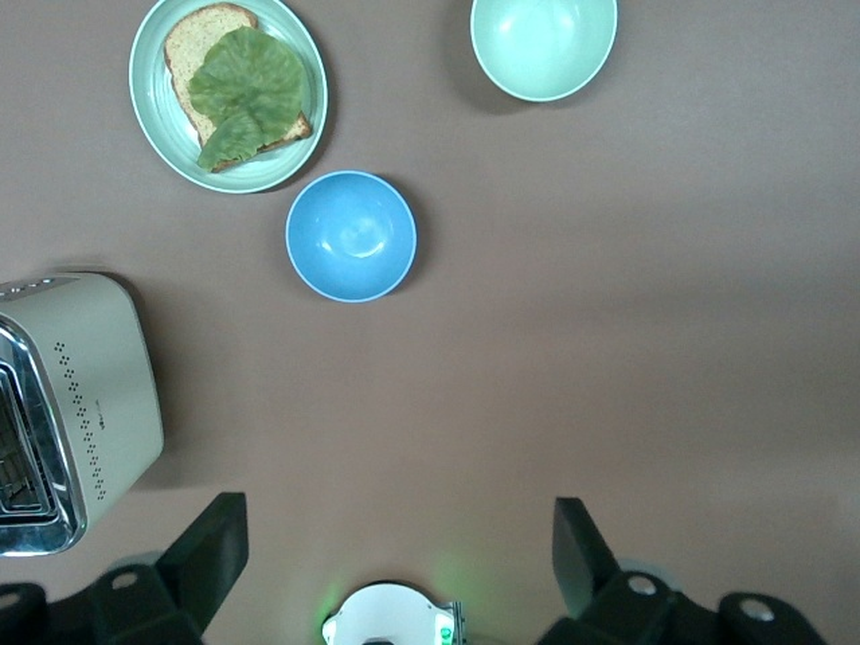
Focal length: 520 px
The blue bowl at pixel <351, 235> appears at a camera distance of 58.6 centimetres.
The blue bowl at pixel <351, 235> is roughly 13.6 centimetres across.
Relative to the camera, the plate at pixel <163, 120> sits at a depth of 54.2 centimetres.
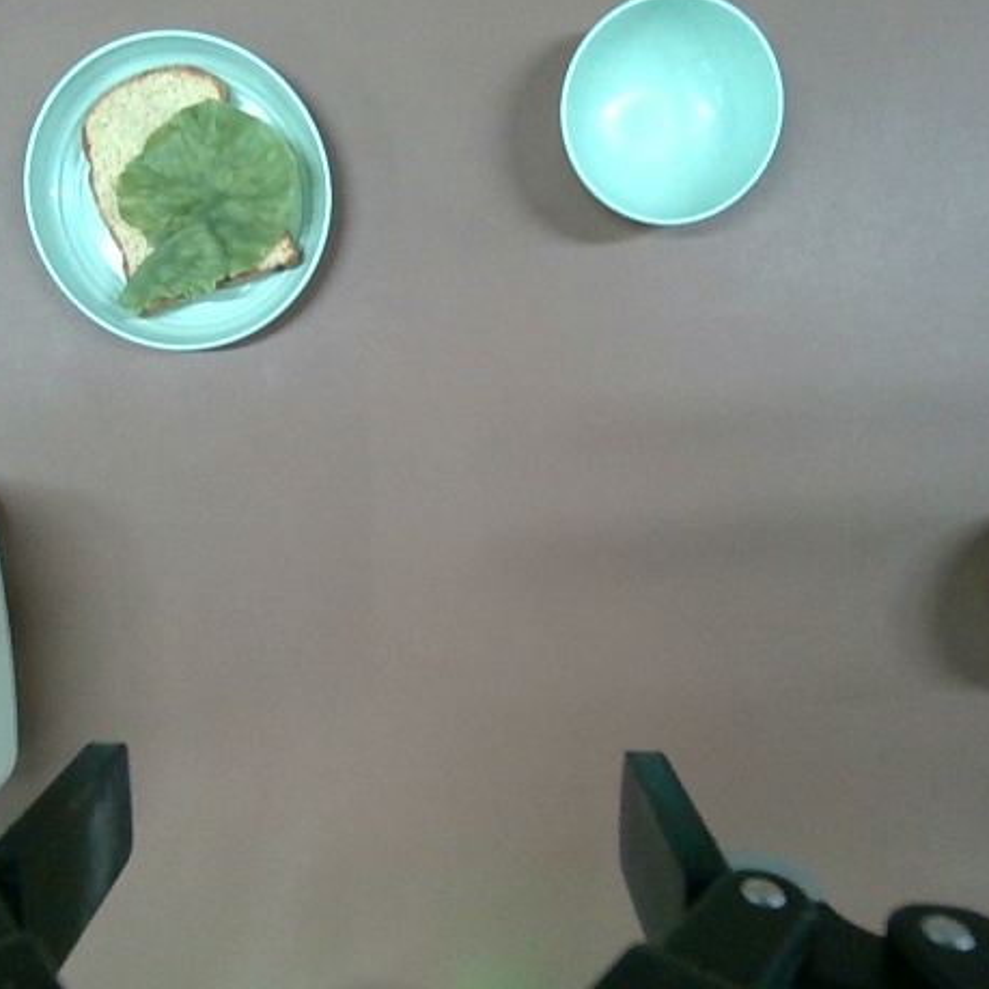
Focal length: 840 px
The plate at pixel <80, 255> appears at a camera distance of 55.9 centimetres.
The plate at pixel <80, 255> is roughly 20.0 centimetres across.
Relative to the camera, the bowl at pixel <673, 100> sits at a depth of 54.4 centimetres.
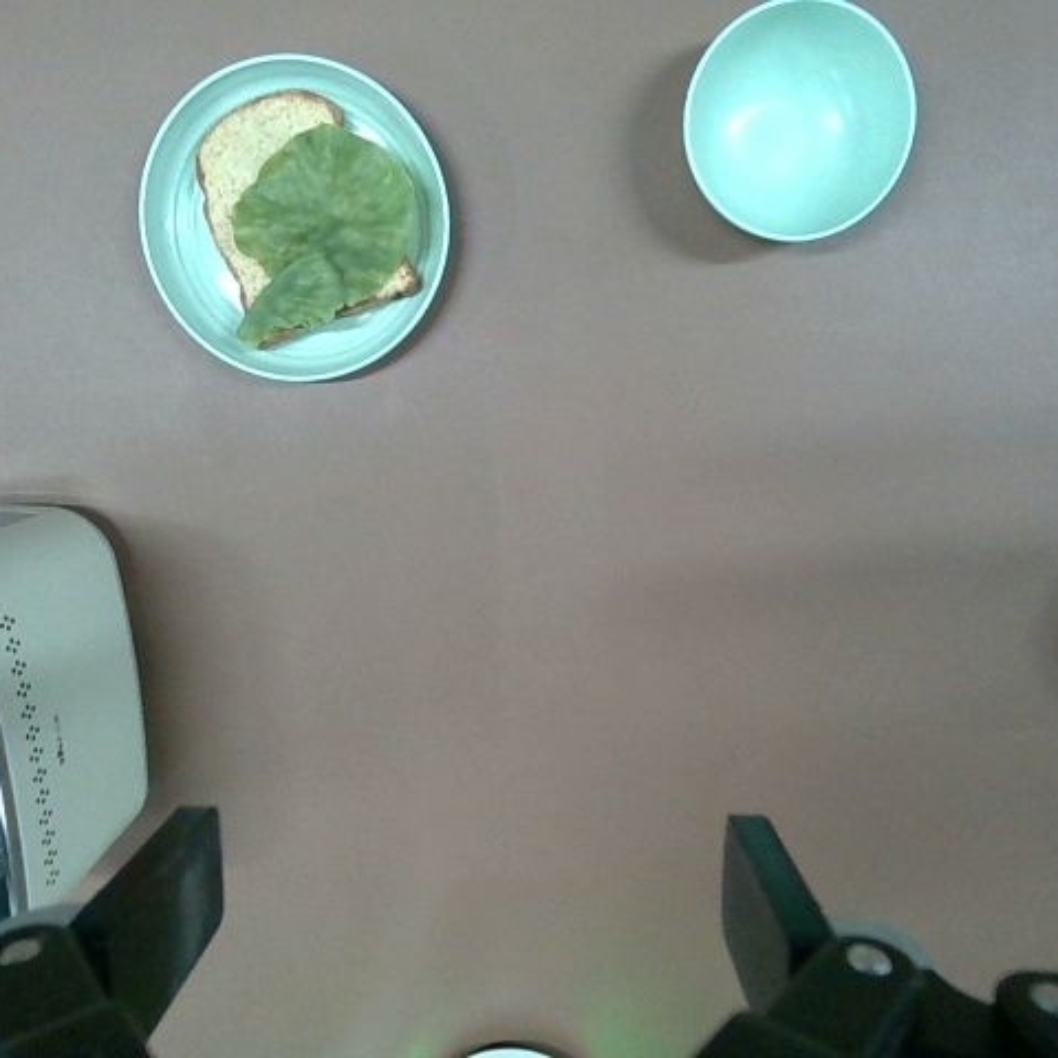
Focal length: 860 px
The bowl at pixel <801, 98> appears at a camera distance of 53.4 centimetres.
Relative to the camera, the plate at pixel <195, 281> sits at a depth of 56.5 centimetres.
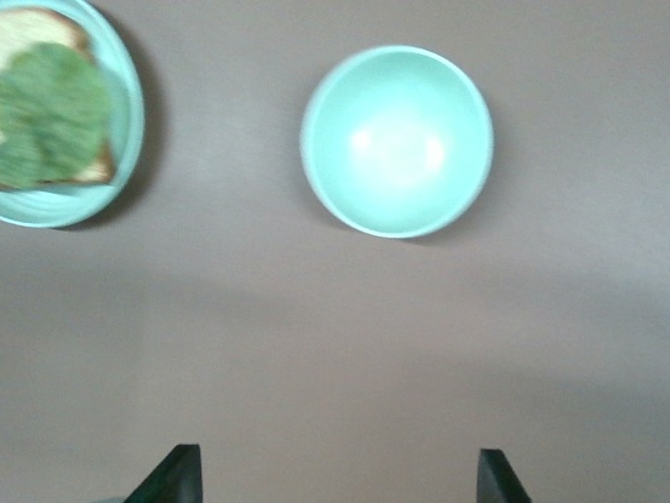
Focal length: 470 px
The plate at pixel <63, 205> appears at a camera distance of 42.1 centimetres.
Relative to the camera, the green bowl at pixel <399, 136> sits at a depth of 38.5 centimetres.
